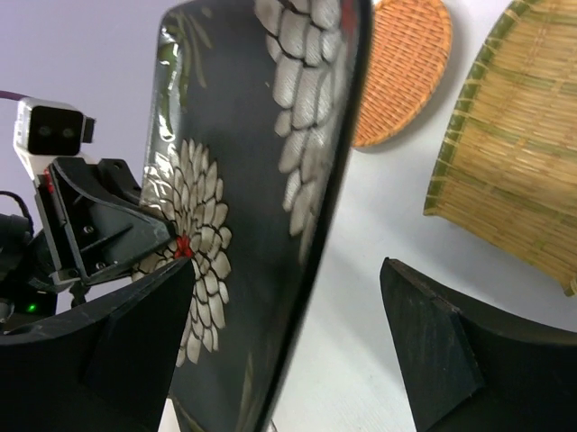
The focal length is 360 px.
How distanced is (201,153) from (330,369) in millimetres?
311

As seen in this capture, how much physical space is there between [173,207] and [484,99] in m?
0.259

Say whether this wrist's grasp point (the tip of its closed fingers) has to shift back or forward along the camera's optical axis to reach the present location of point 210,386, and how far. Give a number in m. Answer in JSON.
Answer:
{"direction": "forward", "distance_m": 0.027}

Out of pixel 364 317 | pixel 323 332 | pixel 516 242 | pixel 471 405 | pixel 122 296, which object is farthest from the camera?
pixel 323 332

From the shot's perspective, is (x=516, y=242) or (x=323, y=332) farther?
(x=323, y=332)

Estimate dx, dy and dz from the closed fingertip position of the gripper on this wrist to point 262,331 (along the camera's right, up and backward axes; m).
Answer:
(-0.009, -0.025, 0.010)

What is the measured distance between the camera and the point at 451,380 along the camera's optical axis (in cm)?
8.4

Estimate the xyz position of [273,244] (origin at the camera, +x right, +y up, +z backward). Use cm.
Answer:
(-0.4, -1.1, -13.5)

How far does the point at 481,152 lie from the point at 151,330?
28.3cm

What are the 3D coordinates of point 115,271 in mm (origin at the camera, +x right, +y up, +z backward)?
(-120, -40, -251)

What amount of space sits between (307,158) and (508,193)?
8.66 inches

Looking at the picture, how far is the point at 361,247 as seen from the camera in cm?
39.9

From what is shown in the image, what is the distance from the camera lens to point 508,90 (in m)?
0.281

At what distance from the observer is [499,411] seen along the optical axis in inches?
2.61

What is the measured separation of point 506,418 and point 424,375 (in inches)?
1.45

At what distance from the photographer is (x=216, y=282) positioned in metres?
0.179

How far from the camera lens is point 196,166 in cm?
20.2

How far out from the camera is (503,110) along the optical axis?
11.13 inches

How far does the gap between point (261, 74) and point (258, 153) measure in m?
0.031

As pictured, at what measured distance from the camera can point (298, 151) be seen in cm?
12.1

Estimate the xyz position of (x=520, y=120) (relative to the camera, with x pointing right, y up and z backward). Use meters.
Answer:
(0.184, 0.074, -0.274)

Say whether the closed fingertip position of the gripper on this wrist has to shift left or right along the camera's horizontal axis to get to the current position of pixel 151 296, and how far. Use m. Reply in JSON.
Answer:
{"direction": "left", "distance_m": 0.040}

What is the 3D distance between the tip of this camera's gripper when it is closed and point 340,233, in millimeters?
288

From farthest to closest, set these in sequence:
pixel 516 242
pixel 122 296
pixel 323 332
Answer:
pixel 323 332
pixel 516 242
pixel 122 296

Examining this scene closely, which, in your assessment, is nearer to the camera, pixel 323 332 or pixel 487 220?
pixel 487 220

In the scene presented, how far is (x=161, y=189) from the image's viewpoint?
9.44 inches
